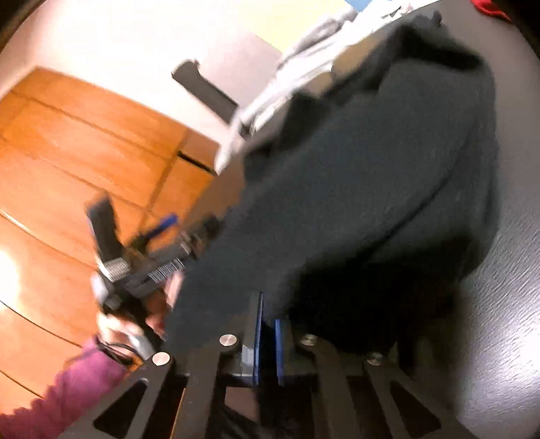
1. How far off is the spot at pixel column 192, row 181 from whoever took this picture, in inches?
About 49.7 inches
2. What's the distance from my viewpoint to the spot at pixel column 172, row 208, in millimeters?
About 1128 millimeters
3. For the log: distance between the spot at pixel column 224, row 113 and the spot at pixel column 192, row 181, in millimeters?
About 450 millimeters
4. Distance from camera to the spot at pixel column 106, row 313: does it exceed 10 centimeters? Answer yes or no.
Yes
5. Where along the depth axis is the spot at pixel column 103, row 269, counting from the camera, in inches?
About 6.9 inches
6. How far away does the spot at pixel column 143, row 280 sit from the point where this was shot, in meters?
About 0.184 meters
